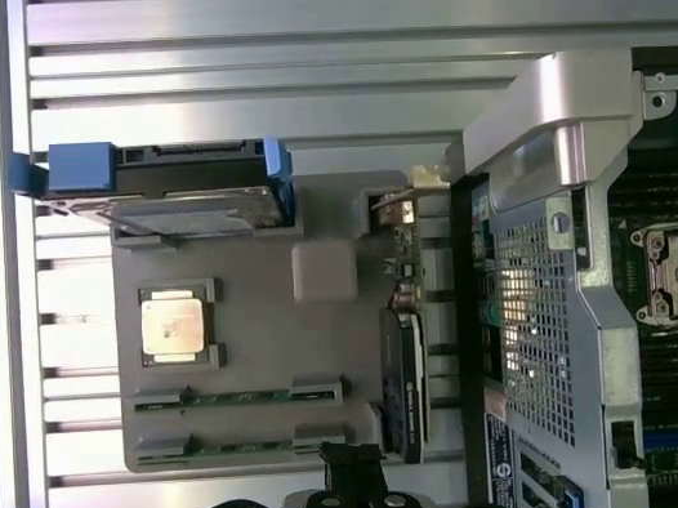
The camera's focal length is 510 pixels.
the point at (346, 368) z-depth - 36.4 centimeters
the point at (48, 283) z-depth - 36.7 centimeters
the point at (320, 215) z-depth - 37.2 centimeters
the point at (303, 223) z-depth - 37.0 centimeters
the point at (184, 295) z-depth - 35.2 centimeters
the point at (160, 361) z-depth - 34.8 centimeters
